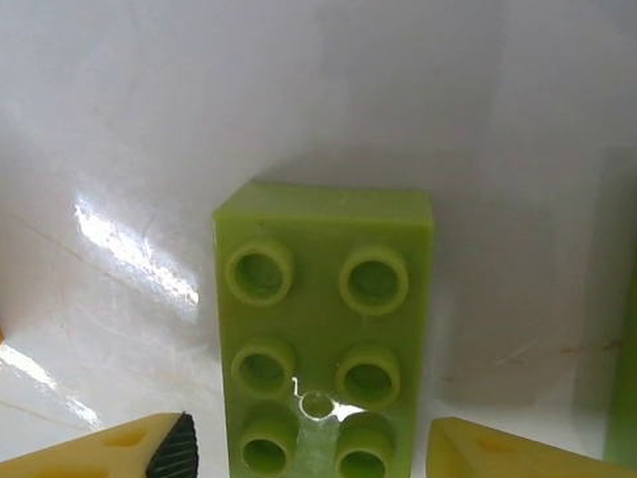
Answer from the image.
The z-distance from the camera to point (201, 476) is 4.6 inches.
The direct distance between point (58, 455) and point (558, 436) works out to 3.5 inches.
From the viewpoint of this photo, point (235, 30) is 3.2 inches away.
The extra depth of point (558, 436) over point (58, 455) is 1.1 inches.
From the viewpoint of this photo, point (229, 29) is 3.2 inches away.
From the viewpoint of this photo, point (536, 137) is 3.2 inches away.
From point (76, 201) to point (201, 476) it is 2.7 inches.
